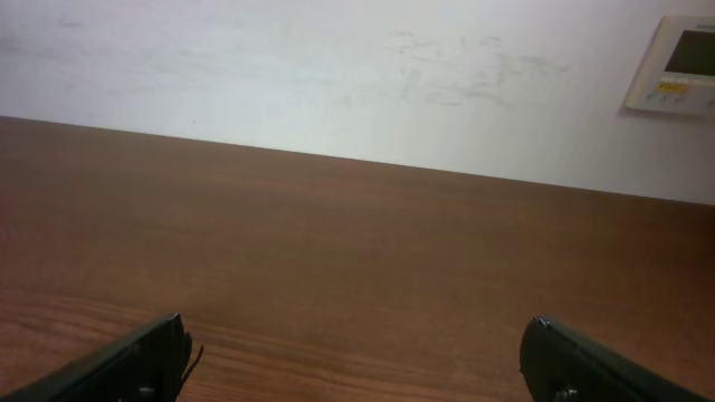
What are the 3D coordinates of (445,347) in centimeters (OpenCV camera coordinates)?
(7.7, 12.5, 30.5)

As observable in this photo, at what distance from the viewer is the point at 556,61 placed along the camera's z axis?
522mm

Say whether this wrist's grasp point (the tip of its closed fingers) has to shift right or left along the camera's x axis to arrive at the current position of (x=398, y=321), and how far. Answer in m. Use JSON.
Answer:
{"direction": "right", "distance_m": 0.040}

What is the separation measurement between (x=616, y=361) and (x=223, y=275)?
1.129 ft

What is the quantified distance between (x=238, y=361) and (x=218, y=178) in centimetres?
32.2

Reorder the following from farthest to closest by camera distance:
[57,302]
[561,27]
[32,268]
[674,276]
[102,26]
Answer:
1. [102,26]
2. [561,27]
3. [674,276]
4. [32,268]
5. [57,302]

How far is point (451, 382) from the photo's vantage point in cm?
27.7

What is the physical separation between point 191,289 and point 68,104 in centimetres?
53.4

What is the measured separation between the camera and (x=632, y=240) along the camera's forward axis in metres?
0.484

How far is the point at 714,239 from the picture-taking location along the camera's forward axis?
0.506m

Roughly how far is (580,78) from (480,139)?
161 mm

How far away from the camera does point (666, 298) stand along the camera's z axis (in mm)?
384

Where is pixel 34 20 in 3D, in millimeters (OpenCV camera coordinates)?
(-512, -286, 575)

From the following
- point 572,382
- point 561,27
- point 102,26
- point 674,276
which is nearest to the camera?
point 572,382

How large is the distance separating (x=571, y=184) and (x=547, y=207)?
0.106 metres

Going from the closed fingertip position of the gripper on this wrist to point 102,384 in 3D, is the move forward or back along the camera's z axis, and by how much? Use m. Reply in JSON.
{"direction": "back", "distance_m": 0.030}

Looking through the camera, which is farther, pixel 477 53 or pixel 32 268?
pixel 477 53

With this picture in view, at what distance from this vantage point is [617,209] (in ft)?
1.838

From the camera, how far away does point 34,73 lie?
61.9cm

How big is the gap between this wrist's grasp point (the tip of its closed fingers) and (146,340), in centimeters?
4.8

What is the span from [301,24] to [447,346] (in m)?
0.475

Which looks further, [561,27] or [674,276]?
[561,27]

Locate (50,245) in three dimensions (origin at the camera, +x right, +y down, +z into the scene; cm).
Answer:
(-31.6, 4.7, 37.4)

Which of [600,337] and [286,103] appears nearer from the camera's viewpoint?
[600,337]

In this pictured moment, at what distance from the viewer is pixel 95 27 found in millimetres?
570

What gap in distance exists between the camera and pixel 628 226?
517 mm

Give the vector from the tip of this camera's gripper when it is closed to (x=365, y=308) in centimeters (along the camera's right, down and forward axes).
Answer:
(1.1, 6.6, 24.0)
